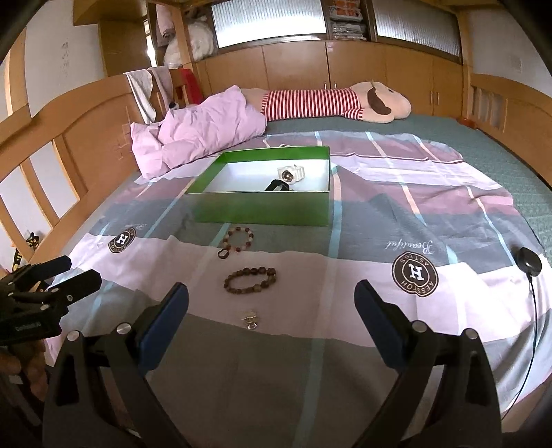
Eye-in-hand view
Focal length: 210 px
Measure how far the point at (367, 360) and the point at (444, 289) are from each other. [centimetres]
15.4

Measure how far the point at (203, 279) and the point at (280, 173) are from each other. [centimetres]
29.2

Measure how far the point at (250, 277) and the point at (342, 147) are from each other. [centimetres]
52.2

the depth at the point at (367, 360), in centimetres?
18.1

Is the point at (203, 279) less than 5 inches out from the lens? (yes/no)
no

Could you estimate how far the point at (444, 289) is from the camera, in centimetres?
21.7

